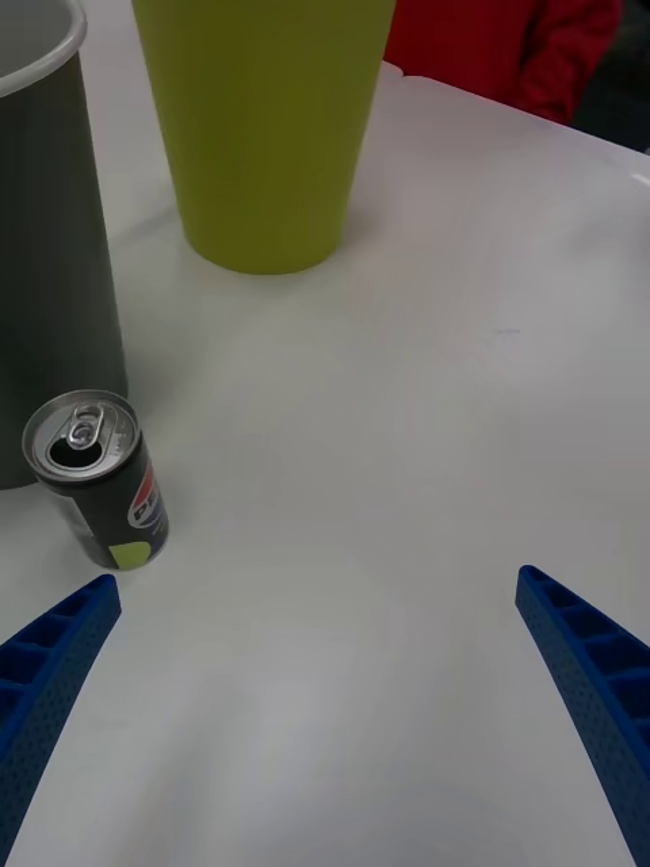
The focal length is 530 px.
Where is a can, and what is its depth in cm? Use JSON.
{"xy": [98, 462], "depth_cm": 24.3}
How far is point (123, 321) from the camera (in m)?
0.439
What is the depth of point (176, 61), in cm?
35.5
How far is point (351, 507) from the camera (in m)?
0.359
